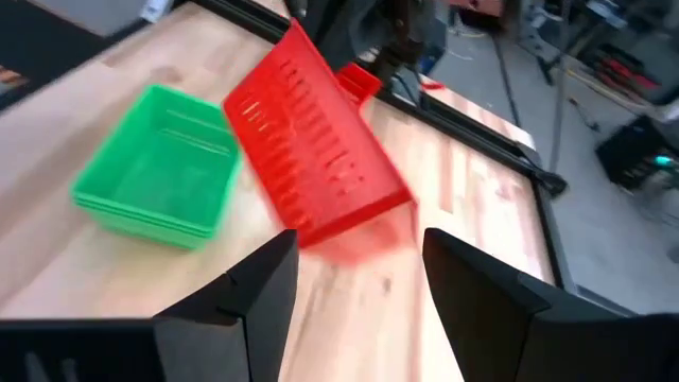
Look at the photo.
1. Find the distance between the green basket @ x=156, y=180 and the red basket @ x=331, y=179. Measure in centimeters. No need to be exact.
roughly 29 centimeters
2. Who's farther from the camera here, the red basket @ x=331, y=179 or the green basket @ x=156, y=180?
Looks like the green basket.
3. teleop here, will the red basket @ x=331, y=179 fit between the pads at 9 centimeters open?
yep
